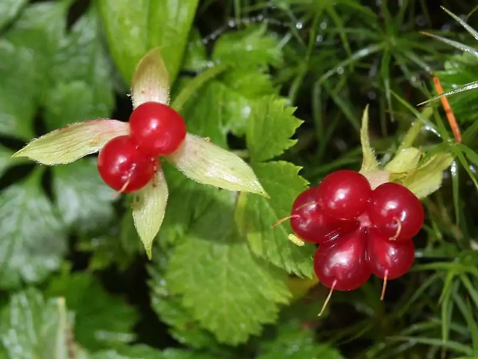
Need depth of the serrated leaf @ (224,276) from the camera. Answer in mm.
roughly 149 millimetres
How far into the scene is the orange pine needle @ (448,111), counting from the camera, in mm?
roughly 134 millimetres
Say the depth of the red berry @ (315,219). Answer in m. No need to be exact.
roughly 0.12 metres
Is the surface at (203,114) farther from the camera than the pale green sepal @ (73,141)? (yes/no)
yes
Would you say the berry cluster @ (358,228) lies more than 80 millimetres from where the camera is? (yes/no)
yes
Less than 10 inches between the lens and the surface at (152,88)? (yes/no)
yes
